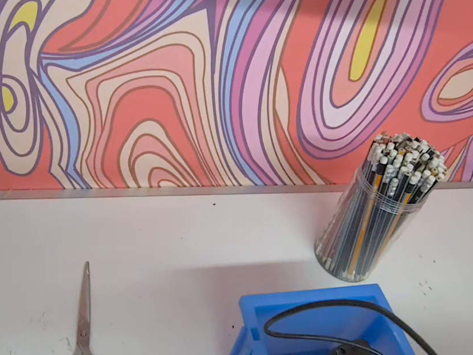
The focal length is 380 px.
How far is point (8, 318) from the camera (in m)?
0.436
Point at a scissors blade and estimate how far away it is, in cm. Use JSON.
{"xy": [85, 286], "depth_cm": 47.4}
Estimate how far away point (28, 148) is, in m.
0.540
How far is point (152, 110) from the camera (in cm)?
54.0
